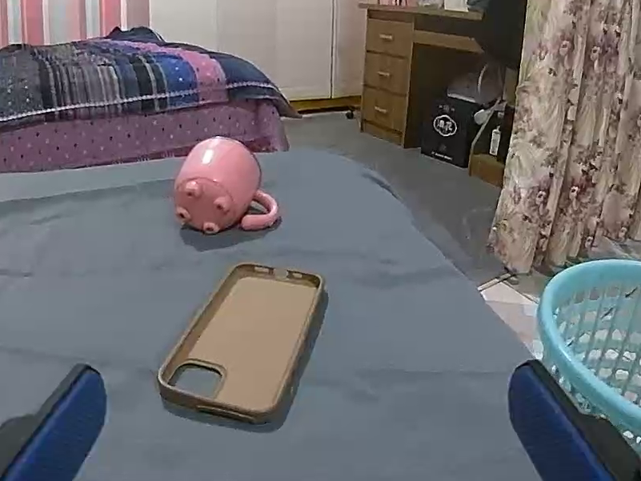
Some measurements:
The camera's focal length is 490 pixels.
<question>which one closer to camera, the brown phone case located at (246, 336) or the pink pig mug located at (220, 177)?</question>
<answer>the brown phone case</answer>
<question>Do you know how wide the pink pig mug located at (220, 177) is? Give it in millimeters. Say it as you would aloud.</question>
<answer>eighty-three millimetres</answer>
